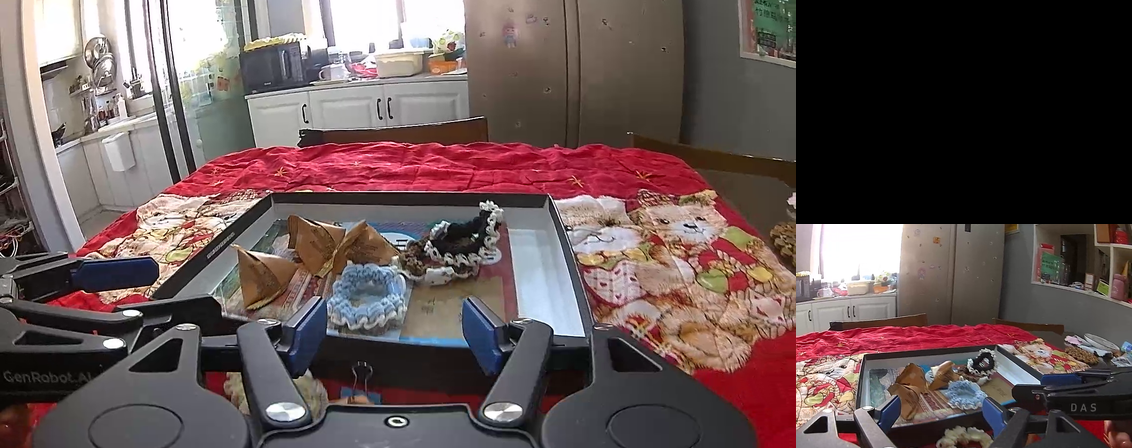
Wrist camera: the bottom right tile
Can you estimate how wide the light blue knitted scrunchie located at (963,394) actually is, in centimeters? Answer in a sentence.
For the light blue knitted scrunchie located at (963,394), the width is 6.7 centimetres.
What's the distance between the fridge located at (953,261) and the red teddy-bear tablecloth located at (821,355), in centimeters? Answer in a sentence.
The fridge located at (953,261) and the red teddy-bear tablecloth located at (821,355) sit about 130.5 centimetres from each other.
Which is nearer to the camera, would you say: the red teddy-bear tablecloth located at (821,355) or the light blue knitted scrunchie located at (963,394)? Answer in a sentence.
Comparing how far the red teddy-bear tablecloth located at (821,355) and the light blue knitted scrunchie located at (963,394) are from the camera, the nearer is the light blue knitted scrunchie.
